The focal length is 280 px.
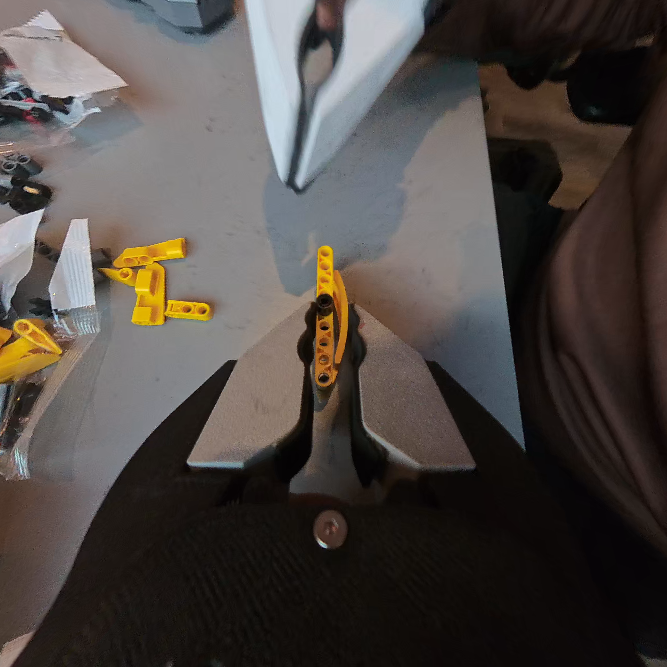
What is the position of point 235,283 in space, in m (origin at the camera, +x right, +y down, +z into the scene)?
(-0.059, -0.030, 0.167)

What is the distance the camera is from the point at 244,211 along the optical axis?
18.2 centimetres

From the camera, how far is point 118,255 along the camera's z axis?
0.163 m

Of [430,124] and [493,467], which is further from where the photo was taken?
[430,124]

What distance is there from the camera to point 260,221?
0.594 ft

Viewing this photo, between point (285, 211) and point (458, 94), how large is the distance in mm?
190

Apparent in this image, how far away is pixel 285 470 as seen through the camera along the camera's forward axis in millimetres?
72

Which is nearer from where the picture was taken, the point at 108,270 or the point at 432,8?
the point at 432,8

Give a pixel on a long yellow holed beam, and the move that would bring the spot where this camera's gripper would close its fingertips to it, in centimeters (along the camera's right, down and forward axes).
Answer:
[324, 263], offset (-0.4, -2.0, -1.2)

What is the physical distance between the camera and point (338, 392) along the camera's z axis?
0.509 feet

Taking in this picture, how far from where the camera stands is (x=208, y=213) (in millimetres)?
178

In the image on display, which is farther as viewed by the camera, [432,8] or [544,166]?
[544,166]

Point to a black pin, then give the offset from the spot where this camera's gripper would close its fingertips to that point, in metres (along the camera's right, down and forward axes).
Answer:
(324,300), offset (-0.004, -0.001, -0.022)

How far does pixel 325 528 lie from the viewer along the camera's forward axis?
52mm

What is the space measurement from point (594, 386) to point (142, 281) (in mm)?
317

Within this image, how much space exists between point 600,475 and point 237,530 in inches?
12.32

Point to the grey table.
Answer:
(216,162)

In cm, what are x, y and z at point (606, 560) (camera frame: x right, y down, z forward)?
(22.5, 18.7, 23.1)

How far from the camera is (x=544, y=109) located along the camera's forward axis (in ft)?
4.155

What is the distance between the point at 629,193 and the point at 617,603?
12.50 inches
